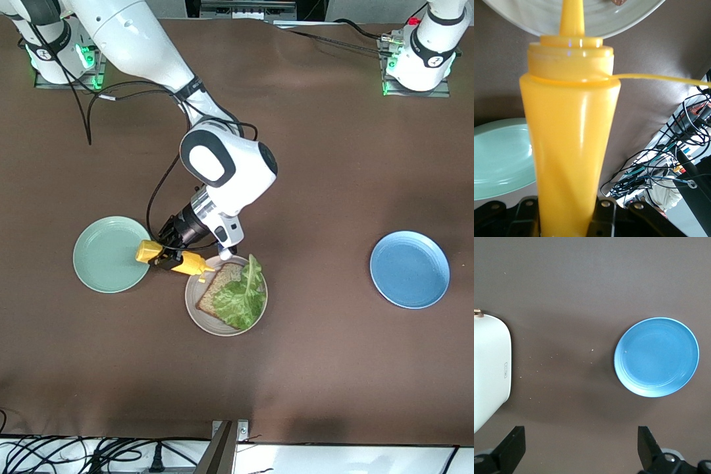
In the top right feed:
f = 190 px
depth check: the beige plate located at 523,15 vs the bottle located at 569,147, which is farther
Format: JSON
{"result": "beige plate"}

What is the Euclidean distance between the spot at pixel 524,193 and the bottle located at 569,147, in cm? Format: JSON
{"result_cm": 44.4}

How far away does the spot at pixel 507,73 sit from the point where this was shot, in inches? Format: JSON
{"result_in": 7.5}

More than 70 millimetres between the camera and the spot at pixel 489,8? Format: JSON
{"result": true}

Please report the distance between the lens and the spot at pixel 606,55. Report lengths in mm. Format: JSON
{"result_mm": 78}

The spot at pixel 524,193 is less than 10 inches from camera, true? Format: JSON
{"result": false}

